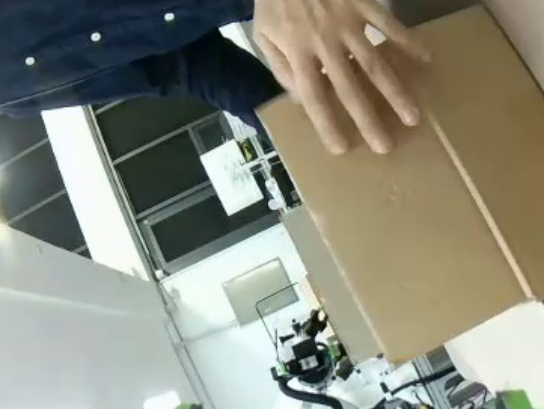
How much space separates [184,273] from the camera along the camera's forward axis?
602.8 centimetres

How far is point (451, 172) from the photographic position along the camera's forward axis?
40.5 centimetres

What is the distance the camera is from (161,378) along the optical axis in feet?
16.30

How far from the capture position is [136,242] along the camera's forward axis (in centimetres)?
586.4

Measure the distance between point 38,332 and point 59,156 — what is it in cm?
289.3

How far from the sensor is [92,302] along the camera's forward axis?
4452 mm

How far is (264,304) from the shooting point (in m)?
6.03

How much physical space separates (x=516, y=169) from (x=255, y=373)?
576.5 centimetres

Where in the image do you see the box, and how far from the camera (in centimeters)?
(446,215), 39.9 centimeters

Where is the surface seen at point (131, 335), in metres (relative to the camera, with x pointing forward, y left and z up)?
(4.875, 1.319, -1.192)

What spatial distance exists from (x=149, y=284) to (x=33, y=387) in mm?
3005

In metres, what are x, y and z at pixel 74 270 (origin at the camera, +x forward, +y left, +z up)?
(4.479, 1.705, -0.541)

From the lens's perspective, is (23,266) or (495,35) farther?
(23,266)

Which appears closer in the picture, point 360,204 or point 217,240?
point 360,204

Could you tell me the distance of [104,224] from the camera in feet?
18.95

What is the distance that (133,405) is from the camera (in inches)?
160.44

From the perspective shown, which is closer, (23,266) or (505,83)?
(505,83)

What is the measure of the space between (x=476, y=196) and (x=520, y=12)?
160 mm
